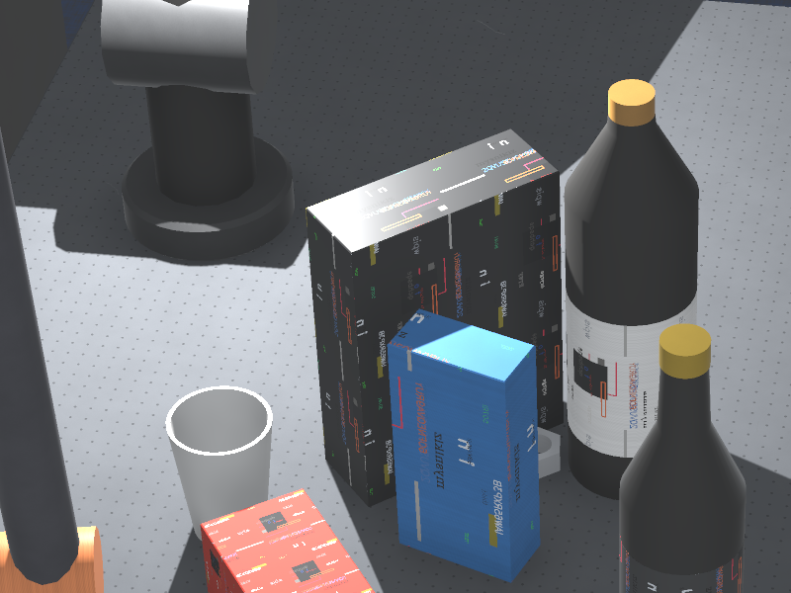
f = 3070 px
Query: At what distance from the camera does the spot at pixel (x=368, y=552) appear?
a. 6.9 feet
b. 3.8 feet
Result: a.
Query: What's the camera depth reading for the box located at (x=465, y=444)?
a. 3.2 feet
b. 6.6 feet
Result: b.
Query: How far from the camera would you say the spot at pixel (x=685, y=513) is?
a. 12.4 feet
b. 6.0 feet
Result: b.
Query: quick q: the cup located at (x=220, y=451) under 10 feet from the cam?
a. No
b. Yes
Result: b.
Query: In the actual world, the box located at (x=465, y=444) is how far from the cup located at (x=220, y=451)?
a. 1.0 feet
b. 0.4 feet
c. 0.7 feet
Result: c.
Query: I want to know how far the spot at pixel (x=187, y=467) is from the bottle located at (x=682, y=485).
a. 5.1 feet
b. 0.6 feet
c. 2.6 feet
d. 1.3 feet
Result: d.
